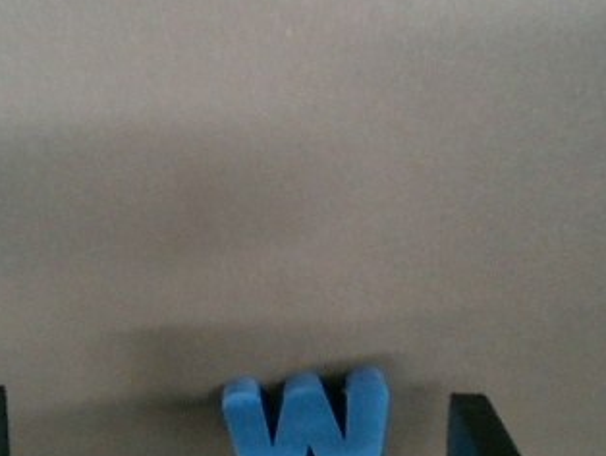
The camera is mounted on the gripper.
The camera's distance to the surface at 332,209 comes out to seventeen centimetres.
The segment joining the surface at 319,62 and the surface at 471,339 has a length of seven centimetres.
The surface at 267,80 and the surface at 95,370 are eight centimetres apart.
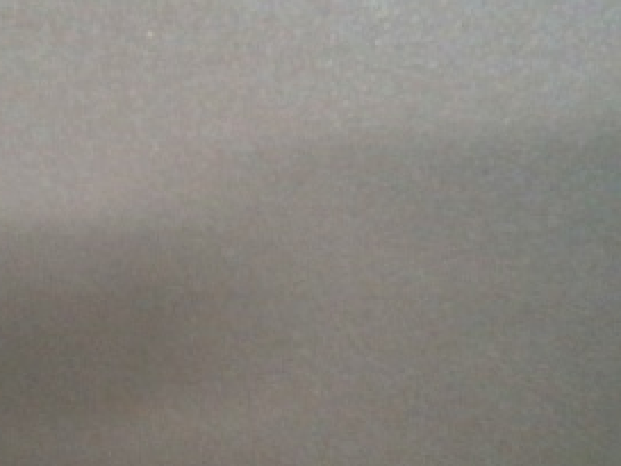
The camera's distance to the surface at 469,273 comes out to fourteen centimetres.
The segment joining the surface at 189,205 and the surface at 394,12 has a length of four centimetres.
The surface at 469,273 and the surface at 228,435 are five centimetres apart.
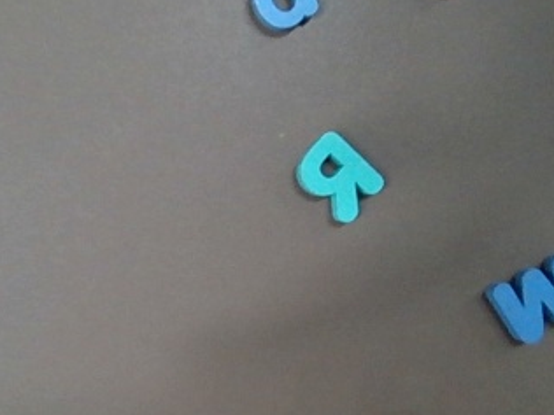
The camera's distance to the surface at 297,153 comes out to thirty centimetres.
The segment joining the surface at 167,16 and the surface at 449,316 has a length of eighteen centimetres.
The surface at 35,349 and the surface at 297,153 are fourteen centimetres apart.
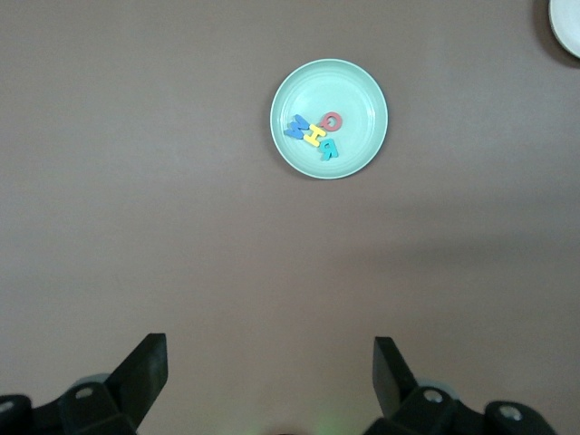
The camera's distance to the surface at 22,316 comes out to sixty-nine centimetres.
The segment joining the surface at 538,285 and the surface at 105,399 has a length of seventy-seven centimetres.
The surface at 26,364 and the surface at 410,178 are eighty-four centimetres apart.
